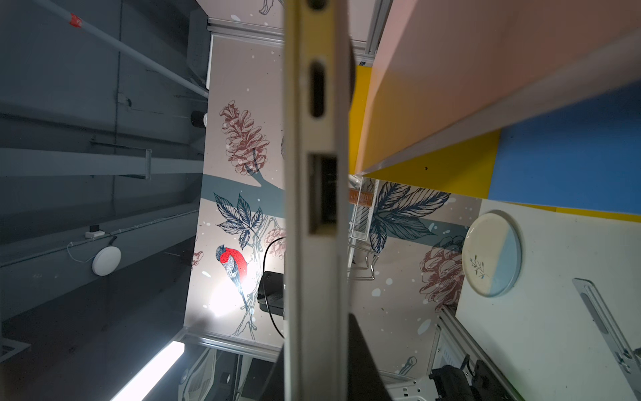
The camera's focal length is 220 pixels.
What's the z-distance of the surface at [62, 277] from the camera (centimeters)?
164.9cm.
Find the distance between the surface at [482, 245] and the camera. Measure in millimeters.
634mm.
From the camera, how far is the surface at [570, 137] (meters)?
0.299m.
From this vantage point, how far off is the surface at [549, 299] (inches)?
17.0in.
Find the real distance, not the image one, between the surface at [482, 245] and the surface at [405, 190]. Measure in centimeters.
26.3cm.
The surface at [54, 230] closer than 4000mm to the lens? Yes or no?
Yes.
